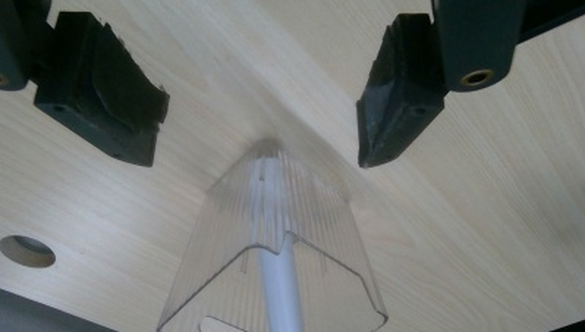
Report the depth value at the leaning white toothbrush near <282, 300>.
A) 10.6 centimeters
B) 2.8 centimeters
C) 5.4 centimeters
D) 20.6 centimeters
D

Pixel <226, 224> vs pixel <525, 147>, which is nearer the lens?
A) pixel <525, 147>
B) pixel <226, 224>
B

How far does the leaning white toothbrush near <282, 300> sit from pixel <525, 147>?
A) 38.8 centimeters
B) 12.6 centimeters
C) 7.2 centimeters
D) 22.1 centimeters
D

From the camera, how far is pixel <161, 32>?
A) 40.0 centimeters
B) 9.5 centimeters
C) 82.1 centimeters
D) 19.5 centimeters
D

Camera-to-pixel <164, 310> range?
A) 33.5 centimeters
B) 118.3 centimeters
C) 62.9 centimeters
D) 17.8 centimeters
D

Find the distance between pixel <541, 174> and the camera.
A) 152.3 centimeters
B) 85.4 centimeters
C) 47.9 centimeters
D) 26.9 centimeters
D

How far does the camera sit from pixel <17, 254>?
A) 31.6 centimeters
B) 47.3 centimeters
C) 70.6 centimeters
A

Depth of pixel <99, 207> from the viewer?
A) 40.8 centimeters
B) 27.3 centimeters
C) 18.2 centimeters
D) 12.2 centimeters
B

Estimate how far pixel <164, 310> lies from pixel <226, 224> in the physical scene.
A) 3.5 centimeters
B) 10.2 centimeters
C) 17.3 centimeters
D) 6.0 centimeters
D

